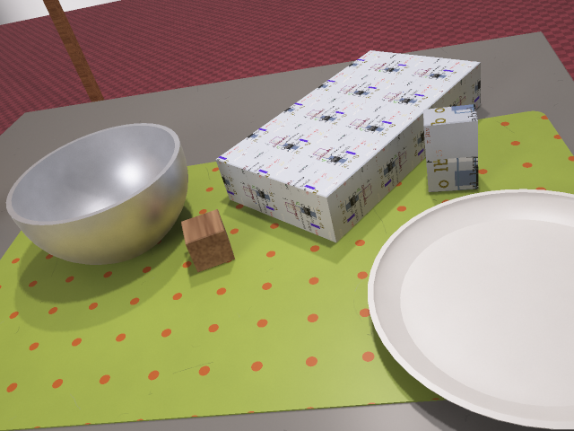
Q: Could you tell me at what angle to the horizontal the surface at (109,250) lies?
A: 68 degrees.
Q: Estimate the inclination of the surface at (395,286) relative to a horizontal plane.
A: 27 degrees.
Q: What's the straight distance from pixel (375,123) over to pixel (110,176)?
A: 26 cm.
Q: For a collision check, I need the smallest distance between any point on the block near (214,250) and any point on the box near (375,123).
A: 4 cm.
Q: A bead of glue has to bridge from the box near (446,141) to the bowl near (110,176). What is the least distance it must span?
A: 19 cm.
